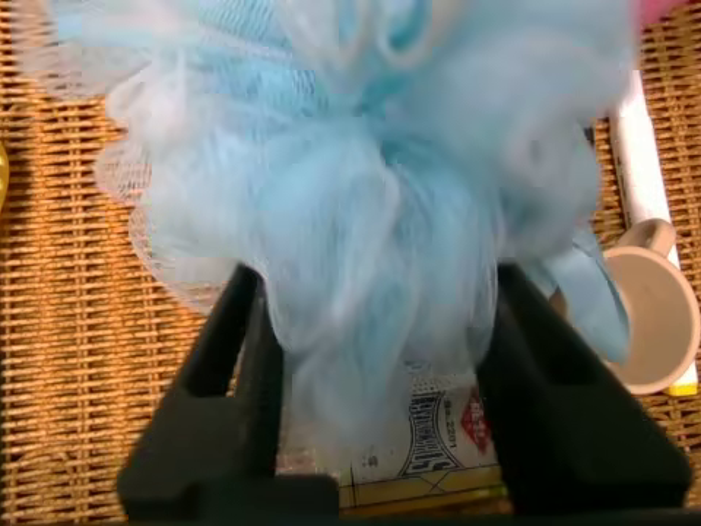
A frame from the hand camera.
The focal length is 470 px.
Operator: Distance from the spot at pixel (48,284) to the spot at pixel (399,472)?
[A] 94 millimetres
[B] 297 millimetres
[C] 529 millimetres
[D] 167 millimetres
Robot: [D]
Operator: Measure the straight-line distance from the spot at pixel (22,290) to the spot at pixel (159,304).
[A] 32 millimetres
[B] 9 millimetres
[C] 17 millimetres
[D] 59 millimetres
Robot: [D]
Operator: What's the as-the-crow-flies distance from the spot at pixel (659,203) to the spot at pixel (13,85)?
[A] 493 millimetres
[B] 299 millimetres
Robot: [B]
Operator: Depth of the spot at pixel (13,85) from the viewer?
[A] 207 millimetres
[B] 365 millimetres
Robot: [A]
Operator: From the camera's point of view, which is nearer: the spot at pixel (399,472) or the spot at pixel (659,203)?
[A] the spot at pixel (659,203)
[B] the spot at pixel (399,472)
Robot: [B]
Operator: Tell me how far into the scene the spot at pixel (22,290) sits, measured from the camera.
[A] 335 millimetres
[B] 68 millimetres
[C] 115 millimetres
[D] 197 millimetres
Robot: [D]
